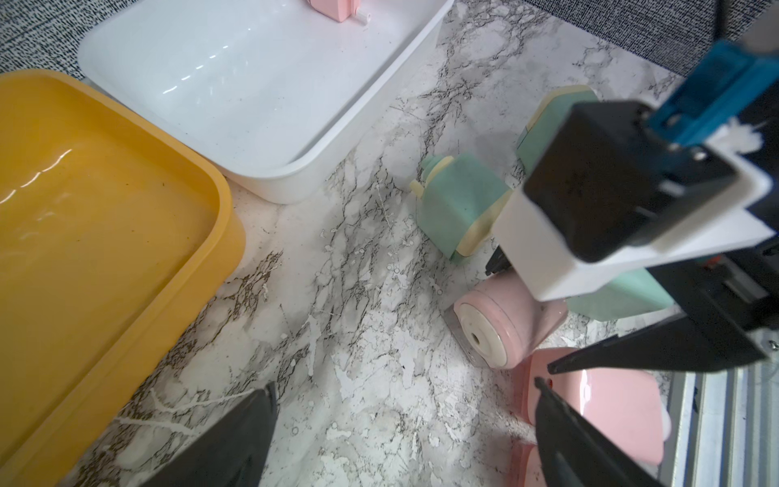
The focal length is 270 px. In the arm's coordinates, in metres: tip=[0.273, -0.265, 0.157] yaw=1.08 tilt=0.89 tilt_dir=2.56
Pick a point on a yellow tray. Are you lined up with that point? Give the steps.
Yellow tray: at (123, 239)
Going straight down, the gripper lands at: (379, 387)
Error right in the image ≈ -0.235 m
Error up in the image ≈ 0.115 m
Image right, in the arm's axes = (cos(yaw), sin(yaw)) = (cos(1.08), sin(1.08)) = (0.471, 0.882)
Image up, in the arm's axes = (-sin(yaw), cos(yaw)) = (-0.882, 0.471)
Move = error right · image right + error up · image up = -0.235 · (0.471, 0.882) + 0.115 · (-0.882, 0.471) = (-0.212, -0.153) m
Target = tip + move = (0.273, -0.265) + (-0.212, -0.153) = (0.061, -0.418) m
Length of the move = √((-0.212)² + (-0.153)²) = 0.261 m
Lined up (within 0.02 m)? 0.261 ≥ 0.02, so no
